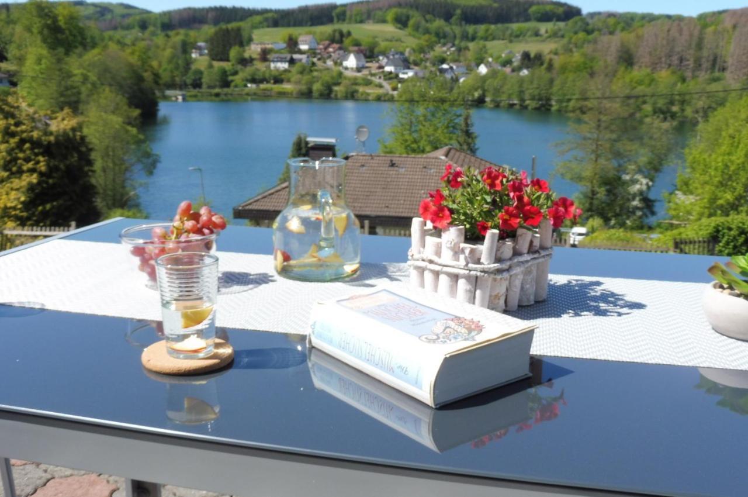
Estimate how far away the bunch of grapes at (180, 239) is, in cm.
129.1
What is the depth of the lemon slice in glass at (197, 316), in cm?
92.6
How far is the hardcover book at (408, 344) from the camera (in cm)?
87.7
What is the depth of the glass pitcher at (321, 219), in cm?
135.0
